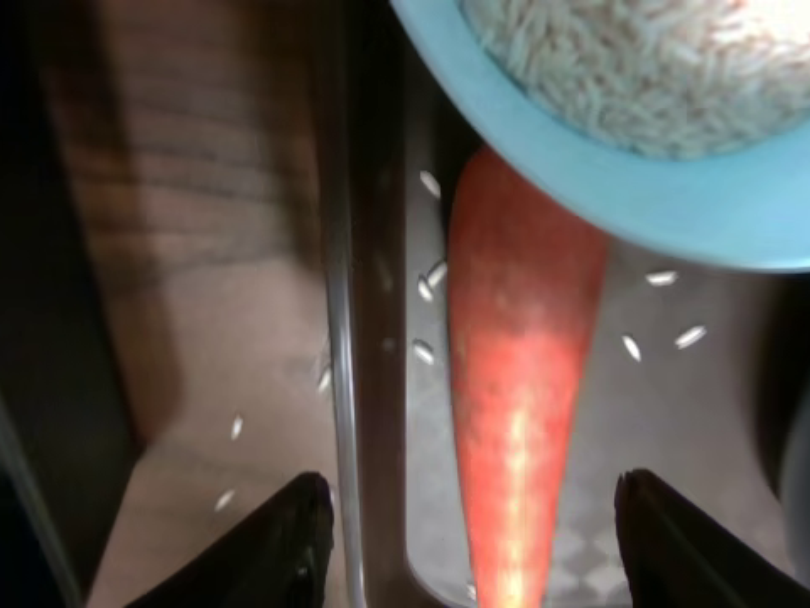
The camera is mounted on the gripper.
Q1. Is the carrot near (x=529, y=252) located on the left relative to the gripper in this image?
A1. no

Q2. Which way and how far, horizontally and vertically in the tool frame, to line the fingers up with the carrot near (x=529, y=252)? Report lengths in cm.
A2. 1.0 centimetres to the right / 3.8 centimetres up

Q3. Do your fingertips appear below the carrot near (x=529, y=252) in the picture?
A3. yes

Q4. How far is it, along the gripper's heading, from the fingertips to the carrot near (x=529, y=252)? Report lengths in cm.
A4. 2.0 centimetres

